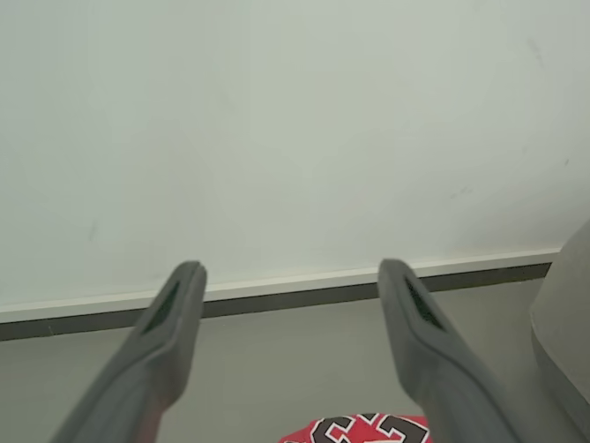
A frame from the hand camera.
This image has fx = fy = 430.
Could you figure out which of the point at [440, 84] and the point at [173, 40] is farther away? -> the point at [440, 84]
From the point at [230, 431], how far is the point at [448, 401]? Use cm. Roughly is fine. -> Close to 58 cm.
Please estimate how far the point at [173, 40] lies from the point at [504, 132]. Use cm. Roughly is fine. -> 50 cm or so.
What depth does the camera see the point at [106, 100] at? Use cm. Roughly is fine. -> I'd estimate 53 cm.
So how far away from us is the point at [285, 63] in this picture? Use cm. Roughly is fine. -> Roughly 55 cm.
